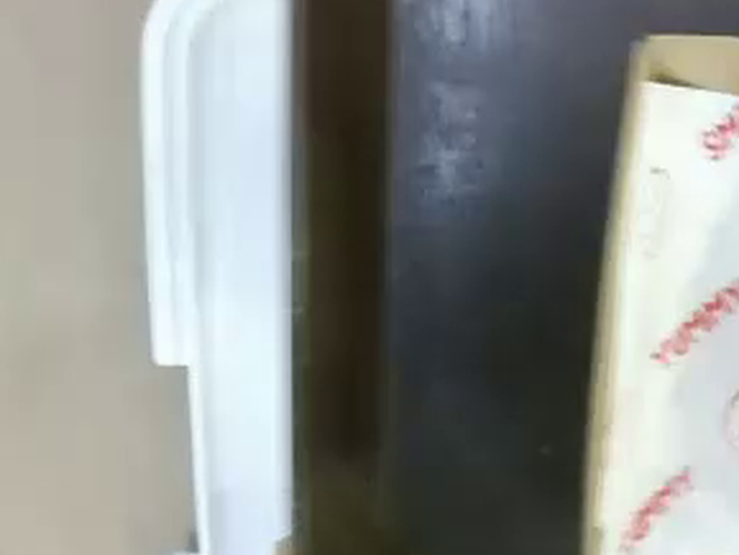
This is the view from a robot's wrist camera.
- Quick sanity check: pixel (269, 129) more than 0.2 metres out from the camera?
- Yes.
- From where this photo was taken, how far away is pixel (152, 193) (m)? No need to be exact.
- I'd estimate 0.39 metres.
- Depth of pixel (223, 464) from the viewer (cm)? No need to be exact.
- I'd estimate 43 centimetres.
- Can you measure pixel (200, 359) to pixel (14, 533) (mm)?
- Roughly 161 millimetres in a straight line.
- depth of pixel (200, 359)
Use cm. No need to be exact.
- 41 centimetres, roughly.
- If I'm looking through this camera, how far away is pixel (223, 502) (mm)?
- Roughly 434 millimetres from the viewpoint.
